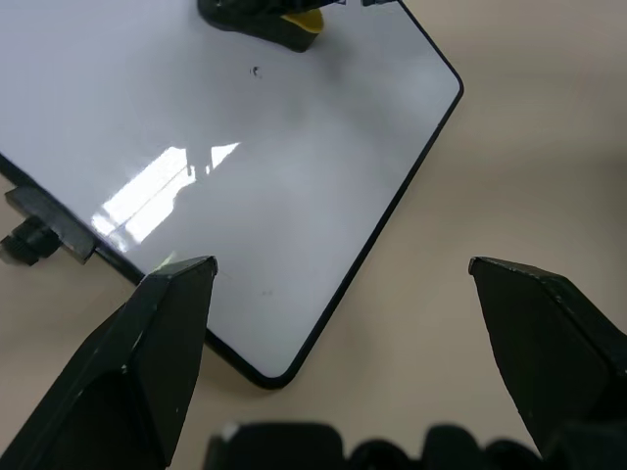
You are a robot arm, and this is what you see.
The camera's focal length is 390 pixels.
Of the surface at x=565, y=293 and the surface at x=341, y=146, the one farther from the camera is the surface at x=341, y=146.
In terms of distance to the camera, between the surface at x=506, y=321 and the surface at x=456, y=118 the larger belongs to the surface at x=456, y=118.
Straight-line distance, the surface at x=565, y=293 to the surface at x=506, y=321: 18 mm.
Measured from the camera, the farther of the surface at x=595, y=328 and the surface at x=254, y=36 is the surface at x=254, y=36.
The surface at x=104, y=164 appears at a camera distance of 148 mm.
